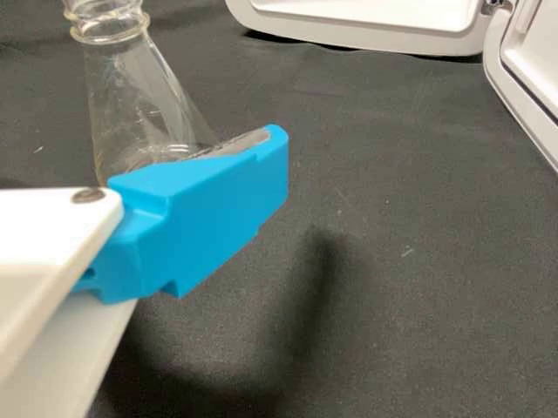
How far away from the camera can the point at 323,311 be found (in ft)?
0.663

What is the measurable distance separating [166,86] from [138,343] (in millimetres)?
161

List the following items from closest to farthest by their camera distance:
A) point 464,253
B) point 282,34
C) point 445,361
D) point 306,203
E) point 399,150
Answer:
point 445,361, point 464,253, point 306,203, point 399,150, point 282,34

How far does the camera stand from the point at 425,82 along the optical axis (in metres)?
0.343

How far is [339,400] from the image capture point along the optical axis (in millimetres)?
173

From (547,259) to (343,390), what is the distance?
0.139 meters

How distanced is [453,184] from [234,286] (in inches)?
6.38

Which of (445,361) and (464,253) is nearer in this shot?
(445,361)

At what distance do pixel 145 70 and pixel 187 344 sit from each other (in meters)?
0.168

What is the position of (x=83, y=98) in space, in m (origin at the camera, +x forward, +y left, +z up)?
(0.360, 0.181, 0.104)

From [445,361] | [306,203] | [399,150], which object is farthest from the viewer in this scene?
[399,150]

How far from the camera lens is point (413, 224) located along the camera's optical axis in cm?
23.8

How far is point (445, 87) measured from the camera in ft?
1.098

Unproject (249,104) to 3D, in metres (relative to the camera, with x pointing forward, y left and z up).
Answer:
(0.339, 0.023, 0.095)

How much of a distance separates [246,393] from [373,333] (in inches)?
2.70

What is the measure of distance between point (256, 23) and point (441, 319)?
35.1 cm

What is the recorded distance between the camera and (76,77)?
38.7 centimetres

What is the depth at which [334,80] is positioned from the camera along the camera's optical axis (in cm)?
35.6

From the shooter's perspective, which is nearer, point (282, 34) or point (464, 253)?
point (464, 253)

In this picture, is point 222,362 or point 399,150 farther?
point 399,150

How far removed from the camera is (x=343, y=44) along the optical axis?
39.2 centimetres

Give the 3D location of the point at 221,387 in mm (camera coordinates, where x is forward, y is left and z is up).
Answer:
(180, 25, -84)

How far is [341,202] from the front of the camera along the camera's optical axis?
25.4cm
